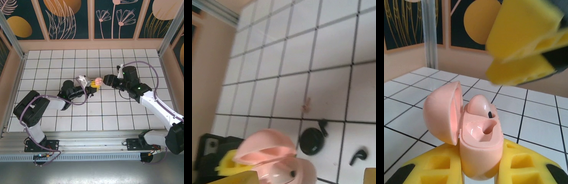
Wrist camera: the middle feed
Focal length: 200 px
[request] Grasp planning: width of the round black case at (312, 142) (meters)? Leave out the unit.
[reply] 0.049
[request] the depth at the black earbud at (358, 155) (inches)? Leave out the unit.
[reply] 11.7
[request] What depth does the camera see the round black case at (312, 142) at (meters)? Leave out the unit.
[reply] 0.349
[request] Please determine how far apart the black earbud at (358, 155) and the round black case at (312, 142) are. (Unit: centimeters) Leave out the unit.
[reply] 8.4
